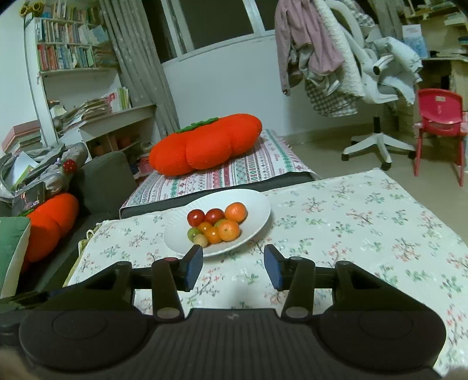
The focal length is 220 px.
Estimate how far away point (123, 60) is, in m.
1.532
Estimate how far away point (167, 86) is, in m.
1.767
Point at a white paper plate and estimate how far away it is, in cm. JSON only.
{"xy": [257, 203], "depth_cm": 42.0}
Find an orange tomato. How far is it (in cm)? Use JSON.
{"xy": [213, 236], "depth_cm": 37.1}
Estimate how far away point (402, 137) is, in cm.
142.0
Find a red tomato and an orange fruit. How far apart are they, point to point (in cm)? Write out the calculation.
Red tomato: pixel (195, 217), depth ≈ 41.4 cm
Orange fruit: pixel (230, 231), depth ≈ 34.9 cm
Offset in the image plane ≈ 6.9 cm
Depth offset = 41.4 − 34.9 = 6.5 cm
Straight-line distance = √(offset in the image plane² + depth offset²) = √(6.9² + 6.5²) = 9.5 cm
